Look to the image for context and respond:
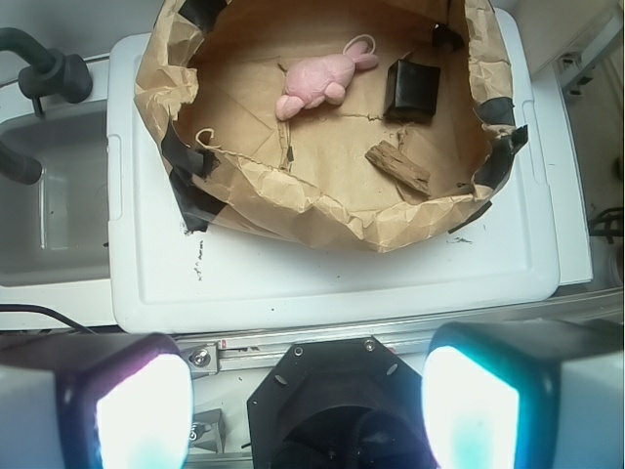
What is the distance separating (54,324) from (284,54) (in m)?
0.35

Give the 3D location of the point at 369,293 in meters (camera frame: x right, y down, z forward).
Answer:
(0.066, 0.050, 0.294)

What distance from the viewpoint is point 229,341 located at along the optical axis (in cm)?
29.4

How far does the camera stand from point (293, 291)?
29.6 centimetres

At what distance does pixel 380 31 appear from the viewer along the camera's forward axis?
1.007ft

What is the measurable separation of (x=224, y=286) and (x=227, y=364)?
7.1 centimetres

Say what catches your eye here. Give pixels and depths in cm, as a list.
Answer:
- paper basin [322, 209]: 18.8 cm
- white lid [322, 275]: 29.7 cm
- wood chip [399, 166]: 28.4 cm

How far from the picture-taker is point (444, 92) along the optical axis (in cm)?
29.6

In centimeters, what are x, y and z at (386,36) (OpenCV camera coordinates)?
(8.8, -20.0, 30.7)

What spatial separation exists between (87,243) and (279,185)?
0.764 feet

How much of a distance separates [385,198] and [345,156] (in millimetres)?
55

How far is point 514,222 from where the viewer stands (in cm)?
29.6

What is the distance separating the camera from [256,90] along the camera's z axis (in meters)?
0.31

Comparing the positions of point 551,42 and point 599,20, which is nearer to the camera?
point 599,20

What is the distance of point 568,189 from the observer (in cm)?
29.7

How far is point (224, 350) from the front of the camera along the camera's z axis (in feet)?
0.96

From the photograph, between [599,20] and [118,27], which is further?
[118,27]
